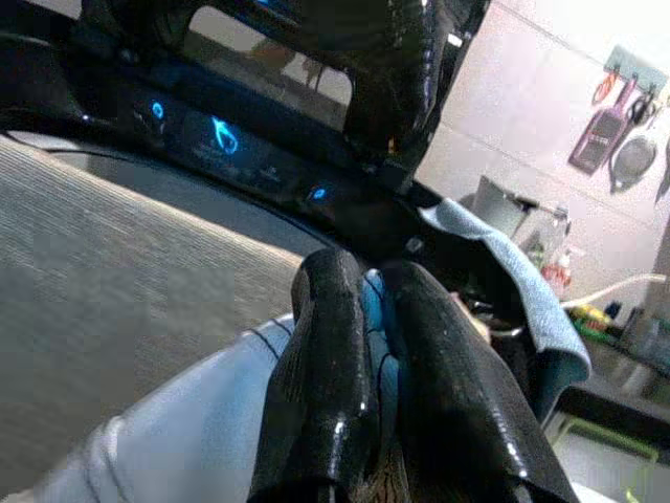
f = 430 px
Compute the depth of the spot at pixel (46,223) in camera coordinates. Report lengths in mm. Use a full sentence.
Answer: Looking through the camera, the spot at pixel (46,223) is about 196 millimetres away.
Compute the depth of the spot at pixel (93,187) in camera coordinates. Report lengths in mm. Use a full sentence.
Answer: Looking through the camera, the spot at pixel (93,187) is about 199 millimetres away.
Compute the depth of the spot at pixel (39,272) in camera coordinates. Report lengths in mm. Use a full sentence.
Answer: Looking through the camera, the spot at pixel (39,272) is about 199 millimetres away.
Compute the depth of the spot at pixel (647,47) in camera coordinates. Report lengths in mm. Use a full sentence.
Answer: Looking through the camera, the spot at pixel (647,47) is about 1020 millimetres away.
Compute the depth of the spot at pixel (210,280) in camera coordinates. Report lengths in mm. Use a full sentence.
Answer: Looking through the camera, the spot at pixel (210,280) is about 214 millimetres away.
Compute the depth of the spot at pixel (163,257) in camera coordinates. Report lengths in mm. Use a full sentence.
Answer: Looking through the camera, the spot at pixel (163,257) is about 207 millimetres away.
